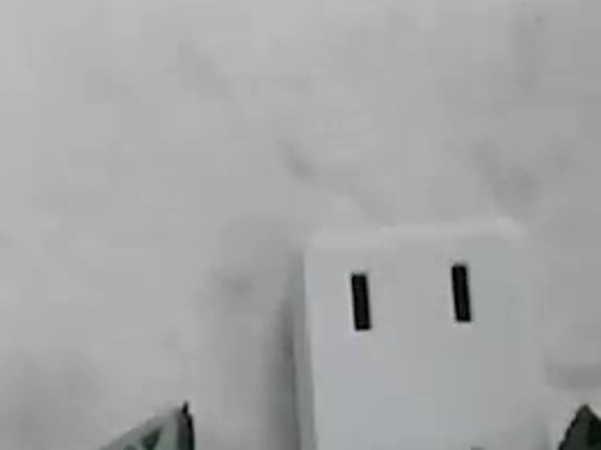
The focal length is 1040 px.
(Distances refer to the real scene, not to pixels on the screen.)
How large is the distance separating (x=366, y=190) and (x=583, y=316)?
0.03m

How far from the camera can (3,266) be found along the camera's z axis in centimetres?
13.1

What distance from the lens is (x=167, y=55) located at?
12.6cm

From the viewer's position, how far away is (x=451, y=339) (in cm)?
12.3

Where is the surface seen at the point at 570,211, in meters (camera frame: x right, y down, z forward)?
(0.032, -0.002, 0.127)

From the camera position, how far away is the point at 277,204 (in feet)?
0.42

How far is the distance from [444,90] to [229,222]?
3.0 centimetres

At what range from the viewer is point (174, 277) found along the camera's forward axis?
0.13 meters

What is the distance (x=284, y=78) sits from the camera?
126 mm

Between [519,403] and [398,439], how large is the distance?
0.048ft

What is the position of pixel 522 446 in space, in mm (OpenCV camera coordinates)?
(26, 26, 124)

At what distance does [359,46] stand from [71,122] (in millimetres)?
37

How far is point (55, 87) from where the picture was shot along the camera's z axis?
12.7cm

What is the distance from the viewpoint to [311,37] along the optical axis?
125mm

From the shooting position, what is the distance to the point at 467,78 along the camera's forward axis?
4.92 inches

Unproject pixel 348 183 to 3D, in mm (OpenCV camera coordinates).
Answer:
(6, -5, 128)

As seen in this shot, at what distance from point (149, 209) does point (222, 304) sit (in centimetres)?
1.5
